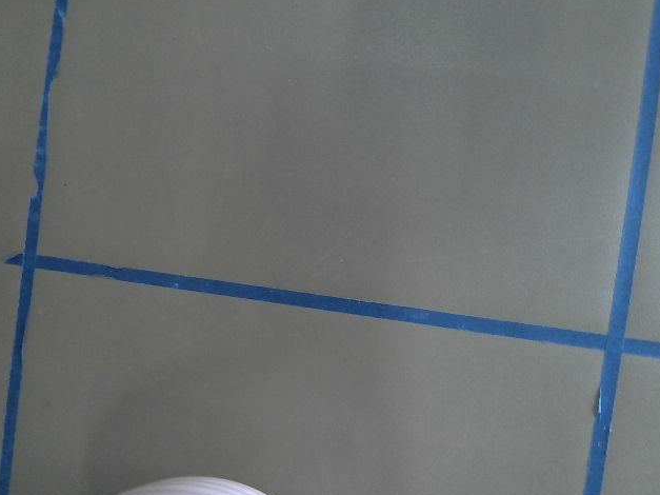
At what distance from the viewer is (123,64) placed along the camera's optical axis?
0.342 metres

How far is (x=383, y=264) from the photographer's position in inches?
12.67

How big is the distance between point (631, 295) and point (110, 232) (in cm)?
34.8

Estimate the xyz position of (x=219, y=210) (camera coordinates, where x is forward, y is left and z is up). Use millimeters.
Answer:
(335, 76, 26)

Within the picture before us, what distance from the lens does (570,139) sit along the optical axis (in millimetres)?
307

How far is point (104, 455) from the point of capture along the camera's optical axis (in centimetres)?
34.6

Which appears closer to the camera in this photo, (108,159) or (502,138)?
(502,138)

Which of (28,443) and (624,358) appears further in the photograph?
(28,443)

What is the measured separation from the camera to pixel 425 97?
0.317 metres

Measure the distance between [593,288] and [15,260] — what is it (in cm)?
39.7

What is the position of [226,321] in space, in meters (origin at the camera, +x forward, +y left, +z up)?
(0.335, 0.071, -0.051)

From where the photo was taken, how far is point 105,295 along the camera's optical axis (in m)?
0.345

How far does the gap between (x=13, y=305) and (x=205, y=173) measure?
6.81 inches

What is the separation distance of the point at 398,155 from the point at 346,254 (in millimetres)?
74

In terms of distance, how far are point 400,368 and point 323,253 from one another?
3.59 inches

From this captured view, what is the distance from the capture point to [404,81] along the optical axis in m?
0.319

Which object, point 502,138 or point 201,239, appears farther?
point 201,239

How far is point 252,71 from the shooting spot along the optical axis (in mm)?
331

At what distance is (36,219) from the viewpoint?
0.351 m

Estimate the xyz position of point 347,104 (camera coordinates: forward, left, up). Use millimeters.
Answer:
(323, -12, 95)
